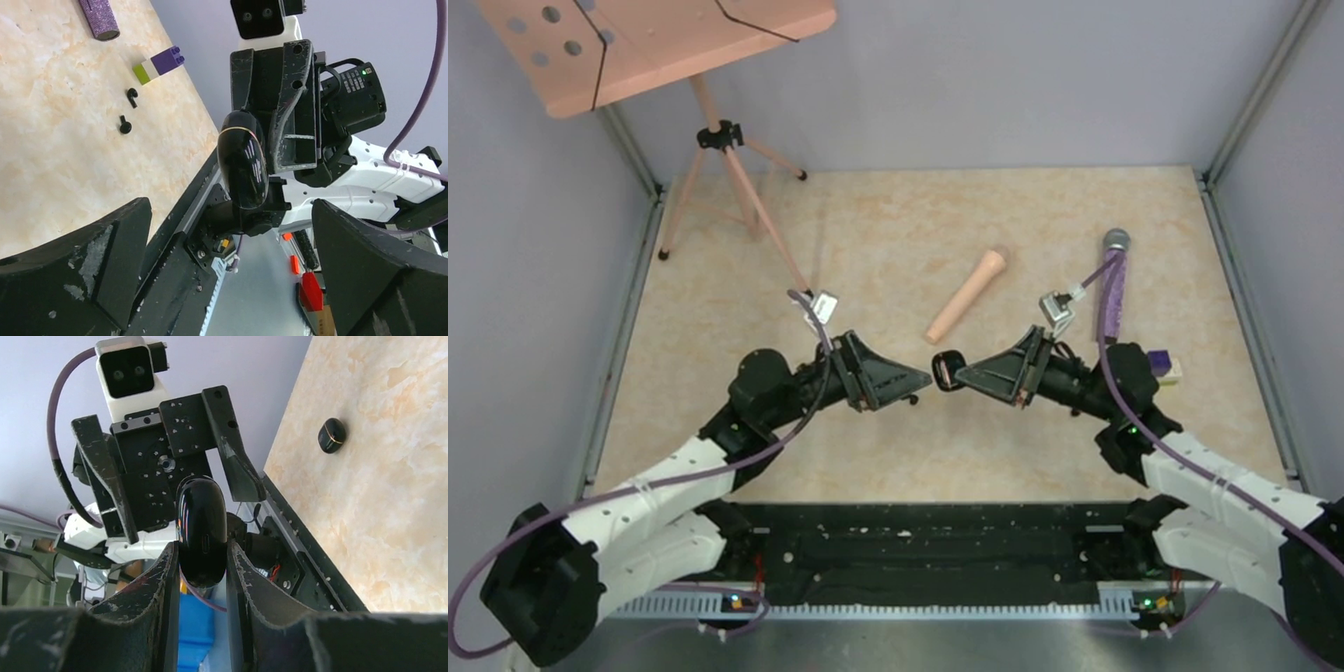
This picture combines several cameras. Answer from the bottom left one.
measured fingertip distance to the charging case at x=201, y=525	0.9 inches
